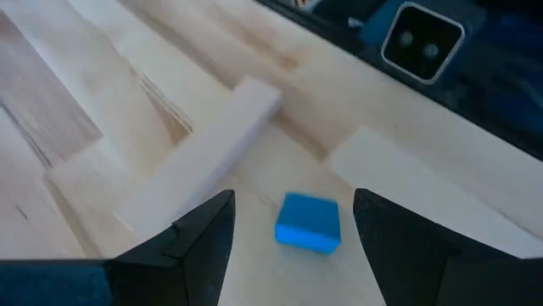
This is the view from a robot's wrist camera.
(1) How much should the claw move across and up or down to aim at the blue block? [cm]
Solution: Right by 0.7 centimetres / down by 1.9 centimetres
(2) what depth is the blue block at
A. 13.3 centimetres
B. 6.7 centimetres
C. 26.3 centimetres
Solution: A.
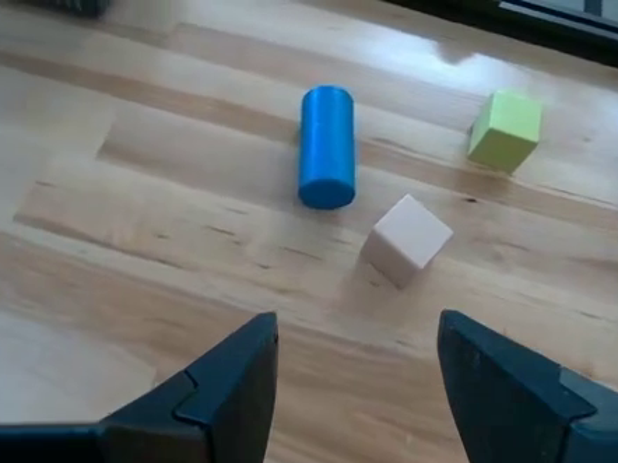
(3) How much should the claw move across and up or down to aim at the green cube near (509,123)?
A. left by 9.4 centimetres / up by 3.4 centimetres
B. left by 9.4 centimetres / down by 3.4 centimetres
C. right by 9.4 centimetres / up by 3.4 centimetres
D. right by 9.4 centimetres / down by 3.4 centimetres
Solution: C.
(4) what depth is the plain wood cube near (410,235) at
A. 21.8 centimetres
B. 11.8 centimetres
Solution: A.
